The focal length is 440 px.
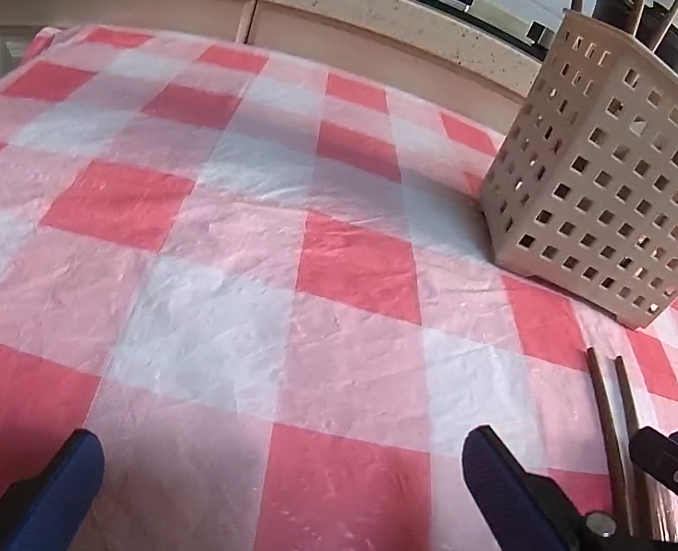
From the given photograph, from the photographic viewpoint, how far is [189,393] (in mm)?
128

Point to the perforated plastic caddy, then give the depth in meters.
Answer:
(601, 197), 0.203 meters

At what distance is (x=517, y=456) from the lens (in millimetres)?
154

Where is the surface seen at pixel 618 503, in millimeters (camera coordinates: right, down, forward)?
(130, 97, 151)

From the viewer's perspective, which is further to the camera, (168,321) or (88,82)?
(88,82)

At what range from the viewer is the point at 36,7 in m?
0.33

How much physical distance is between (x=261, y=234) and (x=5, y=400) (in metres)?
0.12

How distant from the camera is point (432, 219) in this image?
253 mm

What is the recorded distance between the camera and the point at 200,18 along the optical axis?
363mm

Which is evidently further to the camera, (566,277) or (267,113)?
(267,113)

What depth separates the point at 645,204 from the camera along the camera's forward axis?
200mm

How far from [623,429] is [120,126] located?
0.32 metres

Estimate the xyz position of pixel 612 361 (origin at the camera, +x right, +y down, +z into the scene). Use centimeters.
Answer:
(16.4, 4.7, 22.3)

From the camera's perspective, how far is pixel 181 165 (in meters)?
0.21

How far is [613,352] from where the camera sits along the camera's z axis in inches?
9.13

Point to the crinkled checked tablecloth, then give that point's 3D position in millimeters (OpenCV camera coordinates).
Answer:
[171, 241], at (-68, -15, 171)

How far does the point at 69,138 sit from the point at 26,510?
0.668 feet

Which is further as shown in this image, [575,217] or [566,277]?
[566,277]

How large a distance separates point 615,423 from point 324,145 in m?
0.23
